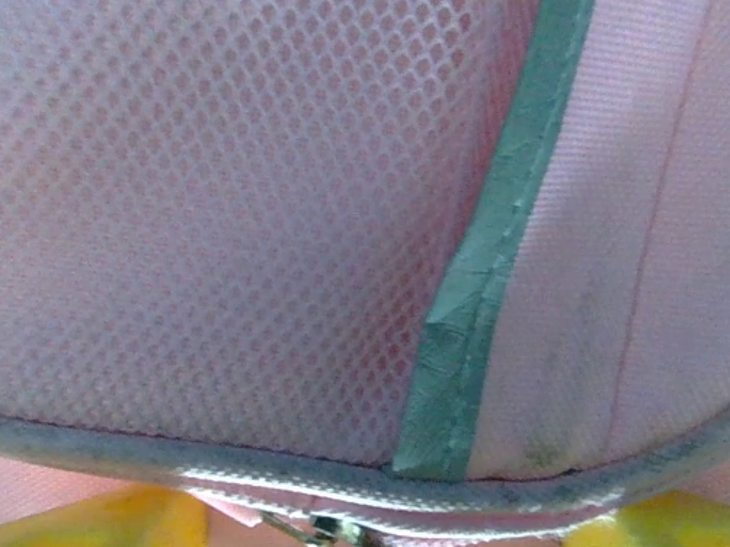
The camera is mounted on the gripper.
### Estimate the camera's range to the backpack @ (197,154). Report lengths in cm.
6.1 cm

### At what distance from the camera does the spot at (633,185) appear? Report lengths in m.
0.070 m

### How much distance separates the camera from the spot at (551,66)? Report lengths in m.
0.061 m

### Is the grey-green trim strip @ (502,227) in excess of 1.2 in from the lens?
Yes

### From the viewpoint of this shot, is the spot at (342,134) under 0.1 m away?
Yes

